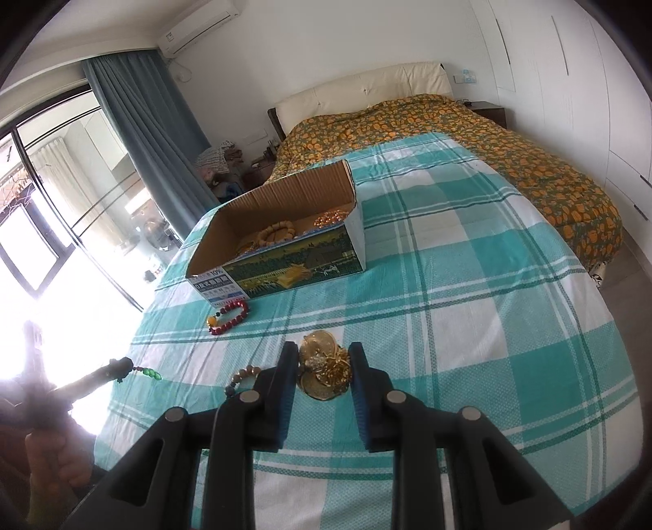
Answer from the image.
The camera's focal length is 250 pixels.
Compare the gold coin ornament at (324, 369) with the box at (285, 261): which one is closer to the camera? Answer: The gold coin ornament.
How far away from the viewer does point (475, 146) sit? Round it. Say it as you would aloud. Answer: One hundred two centimetres.
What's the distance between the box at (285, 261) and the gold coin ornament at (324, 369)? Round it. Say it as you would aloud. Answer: Twenty-three centimetres.
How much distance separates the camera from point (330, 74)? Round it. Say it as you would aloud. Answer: One hundred seventy-three centimetres.
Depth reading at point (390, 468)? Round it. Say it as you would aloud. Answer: Sixteen centimetres.
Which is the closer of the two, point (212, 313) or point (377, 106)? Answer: Point (212, 313).
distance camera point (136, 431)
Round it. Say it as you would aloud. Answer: Twenty-eight centimetres.
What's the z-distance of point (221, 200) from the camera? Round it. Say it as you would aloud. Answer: Two hundred eleven centimetres.
